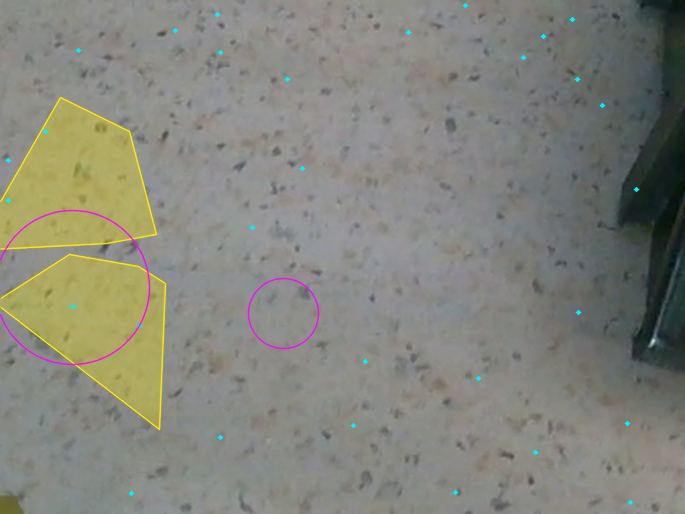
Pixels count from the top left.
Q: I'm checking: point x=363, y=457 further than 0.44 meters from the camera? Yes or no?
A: No
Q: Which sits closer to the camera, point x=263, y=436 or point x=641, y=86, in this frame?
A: I'd say point x=263, y=436.
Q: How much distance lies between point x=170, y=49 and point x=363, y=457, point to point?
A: Estimated: 0.138 meters.
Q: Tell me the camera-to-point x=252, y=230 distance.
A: Around 0.211 meters.
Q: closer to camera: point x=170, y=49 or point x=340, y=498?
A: That's point x=340, y=498.
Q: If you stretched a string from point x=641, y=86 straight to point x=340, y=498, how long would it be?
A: 0.157 meters
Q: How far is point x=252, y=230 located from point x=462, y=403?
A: Looks like 0.071 meters.
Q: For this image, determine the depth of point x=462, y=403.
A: About 0.186 meters from the camera.
